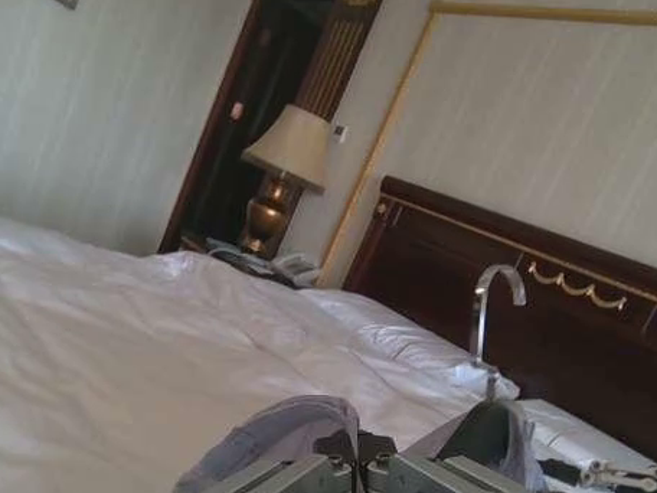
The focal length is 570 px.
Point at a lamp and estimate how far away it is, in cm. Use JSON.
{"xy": [283, 157], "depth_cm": 263.6}
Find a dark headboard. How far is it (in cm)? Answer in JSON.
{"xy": [607, 338], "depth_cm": 182.9}
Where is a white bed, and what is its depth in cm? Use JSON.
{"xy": [15, 352], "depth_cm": 79.4}
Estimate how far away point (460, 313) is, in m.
2.22
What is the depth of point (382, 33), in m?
2.80
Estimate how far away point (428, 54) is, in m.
2.58
